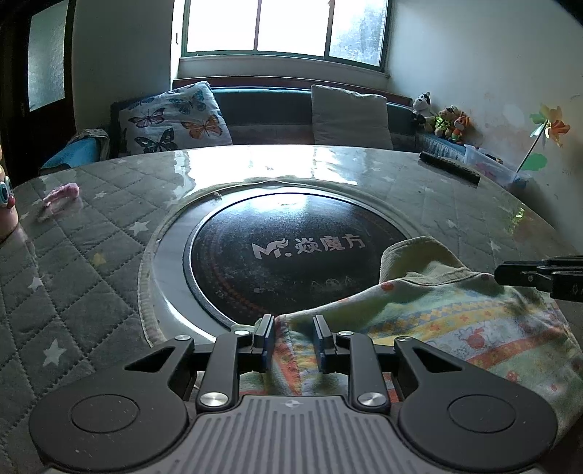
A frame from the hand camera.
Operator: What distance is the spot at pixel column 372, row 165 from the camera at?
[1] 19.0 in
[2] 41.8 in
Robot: 1
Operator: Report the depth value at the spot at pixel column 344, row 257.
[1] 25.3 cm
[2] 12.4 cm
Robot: 1
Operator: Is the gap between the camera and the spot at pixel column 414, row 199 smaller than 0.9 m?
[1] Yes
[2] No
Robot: 1
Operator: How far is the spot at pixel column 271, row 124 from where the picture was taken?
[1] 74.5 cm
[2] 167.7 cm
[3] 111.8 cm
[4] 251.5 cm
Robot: 2
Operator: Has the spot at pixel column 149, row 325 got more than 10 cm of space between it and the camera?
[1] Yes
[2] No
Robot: 1
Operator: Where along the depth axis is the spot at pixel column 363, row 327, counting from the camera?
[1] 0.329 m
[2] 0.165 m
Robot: 2
